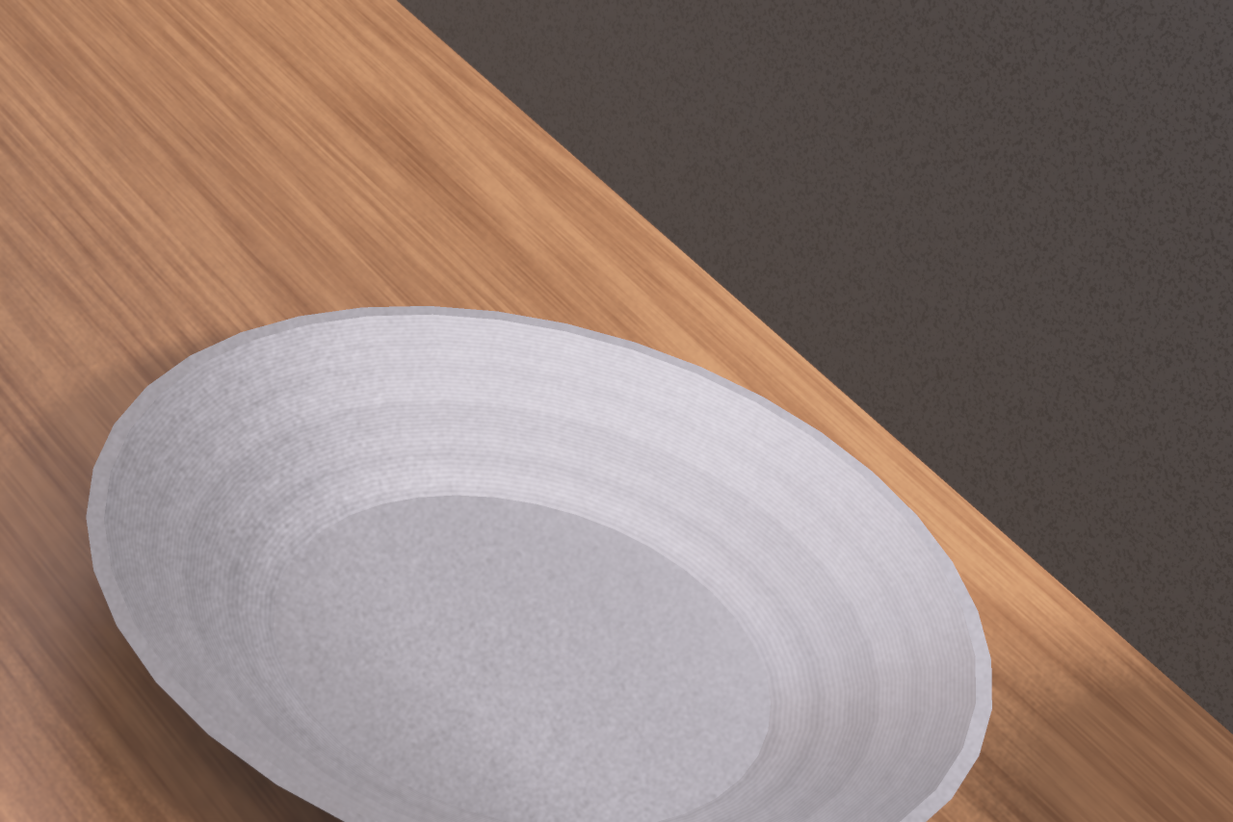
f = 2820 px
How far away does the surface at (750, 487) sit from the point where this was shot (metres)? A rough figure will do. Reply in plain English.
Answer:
Its depth is about 0.55 meters.
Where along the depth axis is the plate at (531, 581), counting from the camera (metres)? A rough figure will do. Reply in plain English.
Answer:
Close to 0.53 meters.
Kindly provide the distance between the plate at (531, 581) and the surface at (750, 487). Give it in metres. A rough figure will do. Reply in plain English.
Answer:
roughly 0.05 meters
